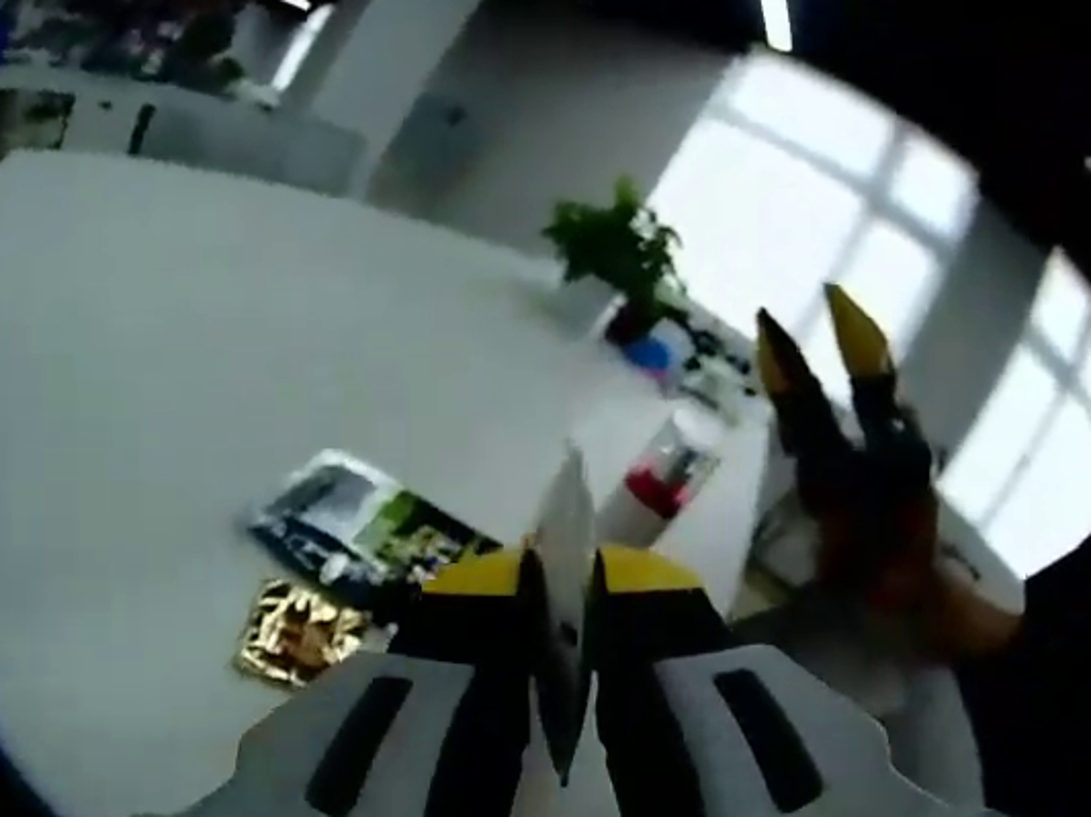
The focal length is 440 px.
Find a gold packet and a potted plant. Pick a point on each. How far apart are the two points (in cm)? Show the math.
Gold packet: pixel (295, 635), depth ~ 16.0 cm
Potted plant: pixel (619, 246), depth ~ 102.1 cm
Offset in the image plane ~ 51.6 cm
Depth offset = 102.1 - 16.0 = 86.1 cm
Straight-line distance = sqrt(offset in the image plane**2 + depth offset**2) = sqrt(51.6**2 + 86.1**2) = 100.4 cm
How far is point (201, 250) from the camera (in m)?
0.410
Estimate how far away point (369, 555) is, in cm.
23.3
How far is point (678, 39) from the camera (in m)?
2.141
